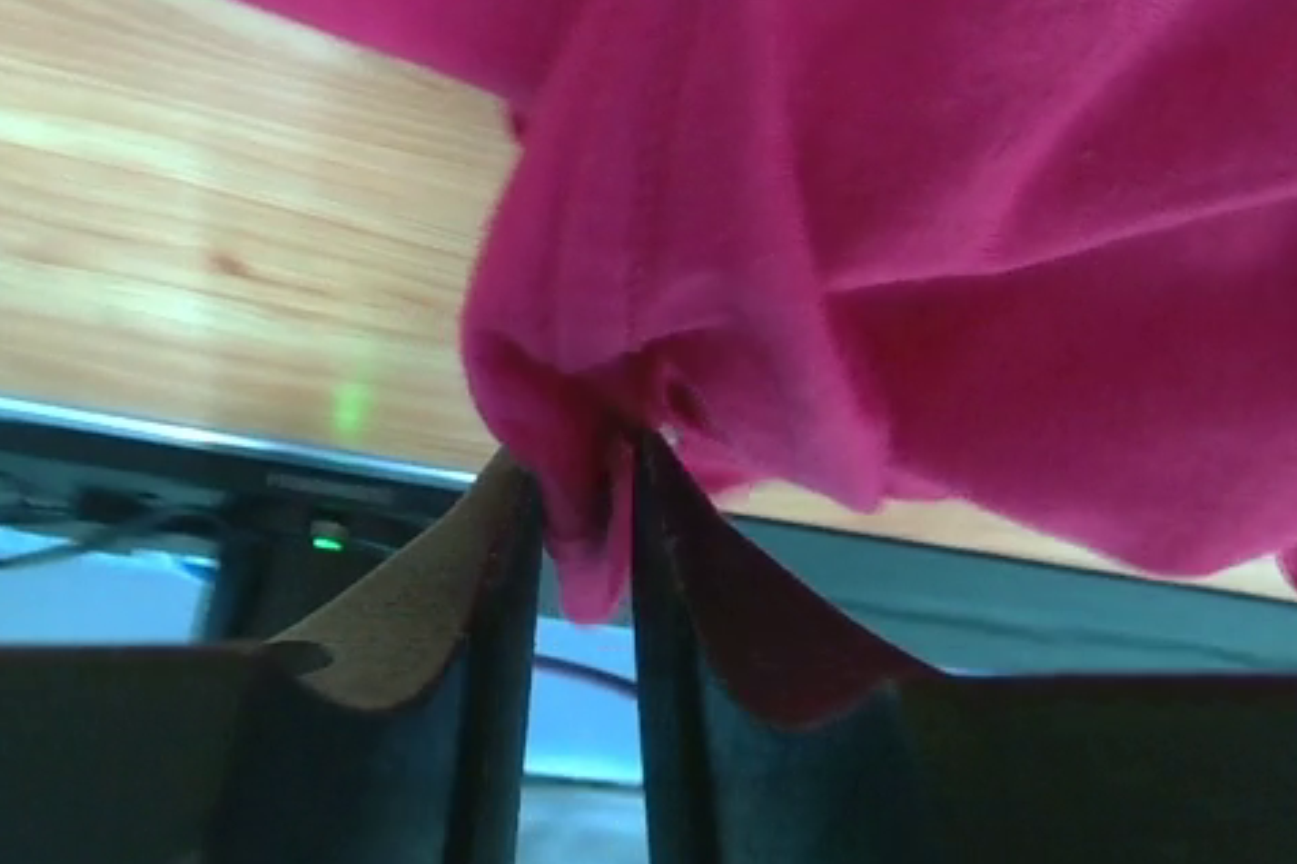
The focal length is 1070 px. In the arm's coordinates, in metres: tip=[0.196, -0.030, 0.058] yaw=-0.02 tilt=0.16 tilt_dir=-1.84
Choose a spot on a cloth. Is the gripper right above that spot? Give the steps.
Cloth: at (930, 107)
Going straight down, the gripper lands at: (600, 166)
Offset right in the picture ≈ 0.042 m
Offset up in the picture ≈ 0.038 m
Picture right, in the arm's axes = (cos(yaw), sin(yaw)) = (cos(-0.02), sin(-0.02)) = (1.000, -0.020)
Picture up, in the arm's axes = (-sin(yaw), cos(yaw)) = (0.020, 1.000)
Move = offset right · picture right + offset up · picture up = 0.042 · (1.000, -0.020) + 0.038 · (0.020, 1.000) = (0.043, 0.037) m
New position = tip + move = (0.196, -0.030) + (0.043, 0.037) = (0.239, 0.007) m
Length of the move = √(0.043² + 0.037²) = 0.057 m
Lined up (within 0.02 m)? 0.057 ≥ 0.02, so no
